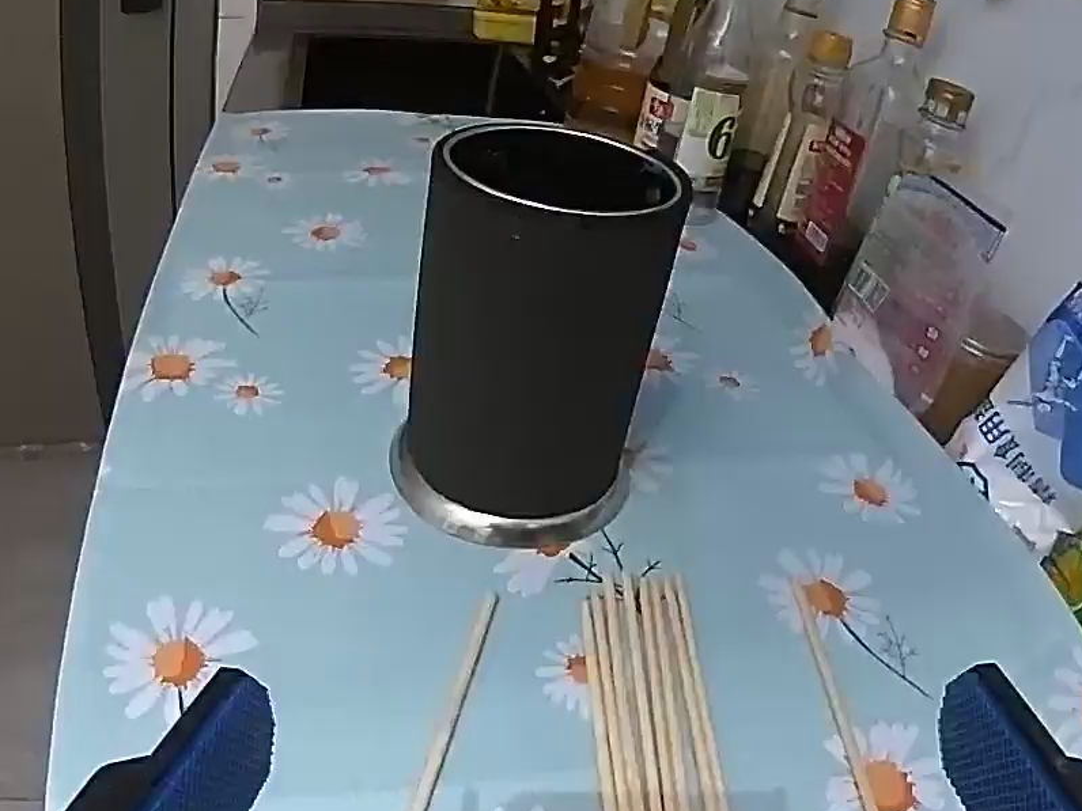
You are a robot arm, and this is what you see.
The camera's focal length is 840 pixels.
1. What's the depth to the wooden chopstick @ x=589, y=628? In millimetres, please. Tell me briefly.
It's roughly 351 millimeters from the lens.
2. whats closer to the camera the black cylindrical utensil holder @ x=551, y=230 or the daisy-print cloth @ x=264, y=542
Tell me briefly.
Closer: the black cylindrical utensil holder
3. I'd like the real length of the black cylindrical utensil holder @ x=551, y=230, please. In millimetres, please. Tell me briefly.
Around 193 millimeters long.
